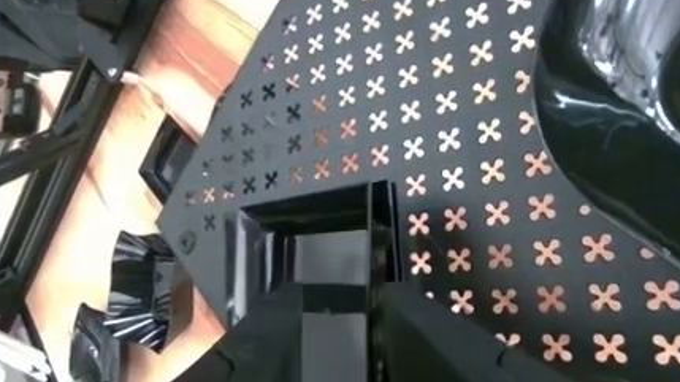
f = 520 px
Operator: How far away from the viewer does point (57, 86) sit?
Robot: 0.595 m
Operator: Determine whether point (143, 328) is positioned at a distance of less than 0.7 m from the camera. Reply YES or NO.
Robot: YES
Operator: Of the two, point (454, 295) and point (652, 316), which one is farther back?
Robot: point (454, 295)
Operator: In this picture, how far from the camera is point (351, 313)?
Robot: 0.131 m
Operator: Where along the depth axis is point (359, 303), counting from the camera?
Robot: 0.131 m
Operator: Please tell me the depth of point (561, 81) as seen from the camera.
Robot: 0.114 m
